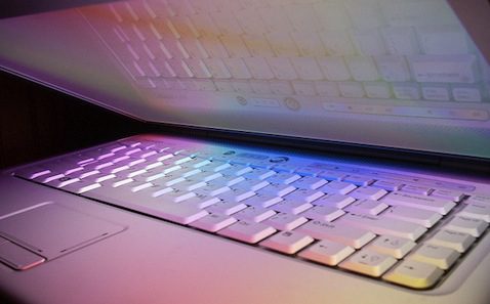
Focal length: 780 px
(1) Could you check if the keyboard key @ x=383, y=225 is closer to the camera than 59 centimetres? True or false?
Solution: True.
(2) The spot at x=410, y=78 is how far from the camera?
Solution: 32.4 centimetres.
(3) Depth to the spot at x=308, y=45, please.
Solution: 33.8 centimetres.
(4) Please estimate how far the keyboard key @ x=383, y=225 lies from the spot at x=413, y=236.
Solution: 1.5 centimetres.
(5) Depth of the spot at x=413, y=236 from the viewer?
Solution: 29.2 centimetres.
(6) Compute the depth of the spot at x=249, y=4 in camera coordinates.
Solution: 32.8 centimetres.
